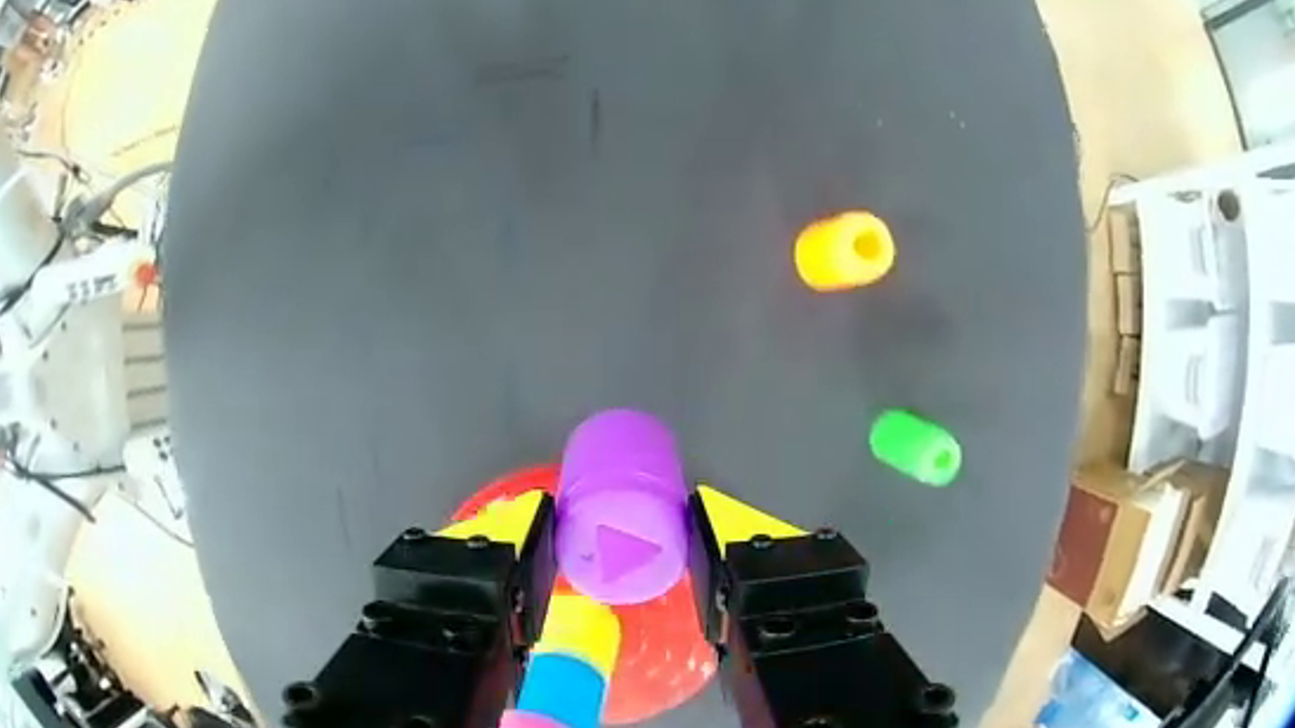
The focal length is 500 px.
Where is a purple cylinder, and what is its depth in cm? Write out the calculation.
Pixel: (620, 473)
Opposite edges: (558, 507), (684, 507)
Size in pixels = 684 - 558 = 126 px
Actual size ≈ 2.7 cm
Depth = focal length * actual size / size in pixels = 500 * 2.7 / 126 = 10.7 cm
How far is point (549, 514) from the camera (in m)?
0.105
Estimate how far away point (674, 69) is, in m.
0.241
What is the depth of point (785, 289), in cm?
24.3
